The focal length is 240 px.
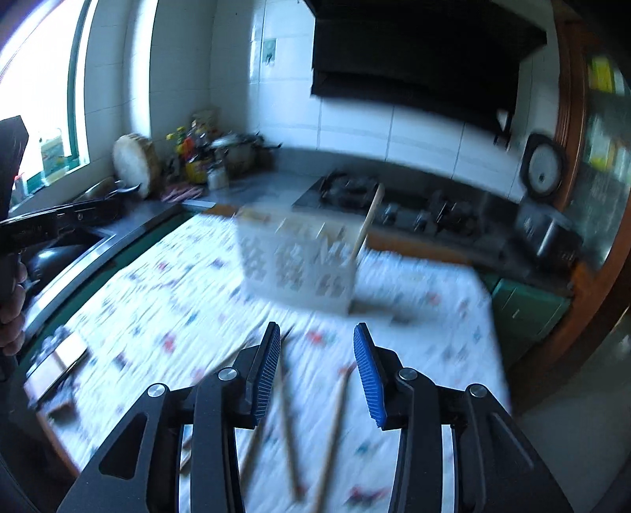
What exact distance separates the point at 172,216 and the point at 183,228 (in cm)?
26.1

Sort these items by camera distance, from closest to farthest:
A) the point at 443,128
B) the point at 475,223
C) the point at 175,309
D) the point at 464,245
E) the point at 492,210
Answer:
the point at 175,309 → the point at 464,245 → the point at 475,223 → the point at 443,128 → the point at 492,210

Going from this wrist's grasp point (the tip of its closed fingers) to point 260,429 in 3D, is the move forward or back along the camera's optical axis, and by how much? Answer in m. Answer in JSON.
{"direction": "forward", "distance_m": 0.101}

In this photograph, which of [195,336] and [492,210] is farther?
[492,210]

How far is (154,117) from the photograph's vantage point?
2.457 feet

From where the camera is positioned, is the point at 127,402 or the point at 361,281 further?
the point at 361,281

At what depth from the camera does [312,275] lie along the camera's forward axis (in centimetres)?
34.5

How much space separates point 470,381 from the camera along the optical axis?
28.2cm

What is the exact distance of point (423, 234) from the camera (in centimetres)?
68.6

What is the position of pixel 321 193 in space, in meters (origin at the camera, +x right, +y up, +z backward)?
(0.024, 0.273, -0.860)

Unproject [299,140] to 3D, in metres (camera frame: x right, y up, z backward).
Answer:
(-0.071, 0.623, -1.063)

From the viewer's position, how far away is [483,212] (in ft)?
3.070

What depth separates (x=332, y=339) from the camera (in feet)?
1.140

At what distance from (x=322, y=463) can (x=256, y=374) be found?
0.215m

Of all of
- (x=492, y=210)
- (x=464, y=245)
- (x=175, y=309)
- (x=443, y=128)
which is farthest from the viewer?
(x=492, y=210)

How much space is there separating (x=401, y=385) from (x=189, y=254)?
540mm

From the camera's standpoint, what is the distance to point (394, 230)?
0.688 metres

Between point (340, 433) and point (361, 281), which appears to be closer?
point (340, 433)

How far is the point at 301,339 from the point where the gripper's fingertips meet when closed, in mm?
226

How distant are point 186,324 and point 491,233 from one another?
1010mm

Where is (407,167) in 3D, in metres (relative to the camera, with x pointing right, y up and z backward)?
(0.415, 0.452, -0.967)

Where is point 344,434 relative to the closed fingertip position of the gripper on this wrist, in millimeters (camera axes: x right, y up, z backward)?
(33, -154, -103)

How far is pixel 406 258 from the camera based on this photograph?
0.547 m

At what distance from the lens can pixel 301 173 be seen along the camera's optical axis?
1.101m

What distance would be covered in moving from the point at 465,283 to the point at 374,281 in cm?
22.5

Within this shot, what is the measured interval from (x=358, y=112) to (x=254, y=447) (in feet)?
3.816

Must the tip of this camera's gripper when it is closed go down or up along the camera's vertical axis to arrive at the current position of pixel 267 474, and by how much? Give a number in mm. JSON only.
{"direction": "down", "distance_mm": 183}
